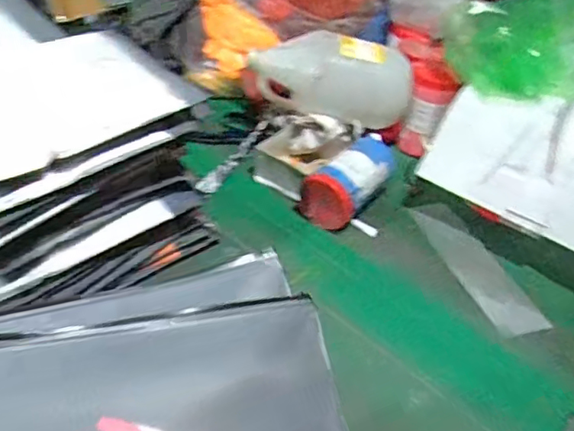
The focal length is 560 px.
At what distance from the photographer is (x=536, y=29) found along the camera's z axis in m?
0.968

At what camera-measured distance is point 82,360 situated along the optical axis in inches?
12.68

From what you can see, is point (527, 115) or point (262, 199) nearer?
point (527, 115)

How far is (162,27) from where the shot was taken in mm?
1234

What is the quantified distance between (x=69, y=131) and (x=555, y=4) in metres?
0.825

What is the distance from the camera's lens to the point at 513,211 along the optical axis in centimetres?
88.3

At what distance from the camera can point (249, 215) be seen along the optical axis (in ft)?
3.168

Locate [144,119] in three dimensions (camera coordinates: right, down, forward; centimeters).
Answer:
(-18.0, -12.1, 70.5)

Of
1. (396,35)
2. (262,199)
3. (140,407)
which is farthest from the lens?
(396,35)

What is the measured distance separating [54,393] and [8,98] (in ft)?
1.801

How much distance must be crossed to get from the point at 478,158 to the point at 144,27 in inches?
30.46

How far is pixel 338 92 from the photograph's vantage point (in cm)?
99.0

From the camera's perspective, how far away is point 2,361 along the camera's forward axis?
31.6cm

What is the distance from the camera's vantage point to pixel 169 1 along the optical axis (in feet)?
3.983

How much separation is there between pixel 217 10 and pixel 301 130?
0.342 metres

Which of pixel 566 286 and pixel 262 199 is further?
pixel 262 199

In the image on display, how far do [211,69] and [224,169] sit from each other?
28.7 centimetres

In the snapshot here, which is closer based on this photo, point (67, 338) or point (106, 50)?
point (67, 338)

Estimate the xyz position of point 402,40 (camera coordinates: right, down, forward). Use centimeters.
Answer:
(23.7, -35.9, 115.4)

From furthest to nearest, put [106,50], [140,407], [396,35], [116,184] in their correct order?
1. [396,35]
2. [106,50]
3. [116,184]
4. [140,407]

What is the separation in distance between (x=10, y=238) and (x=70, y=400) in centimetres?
39.7

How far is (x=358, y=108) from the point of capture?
3.363 feet

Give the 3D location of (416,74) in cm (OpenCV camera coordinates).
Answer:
(23.8, -25.9, 103.9)
